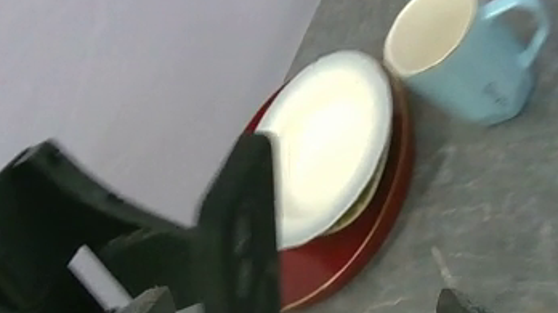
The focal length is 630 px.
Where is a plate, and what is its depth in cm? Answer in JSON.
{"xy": [327, 121], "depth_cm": 64.2}
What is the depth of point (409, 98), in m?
0.635
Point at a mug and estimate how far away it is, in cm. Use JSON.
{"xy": [452, 48], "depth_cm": 45.0}
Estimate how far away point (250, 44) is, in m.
0.869
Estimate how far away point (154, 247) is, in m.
0.290
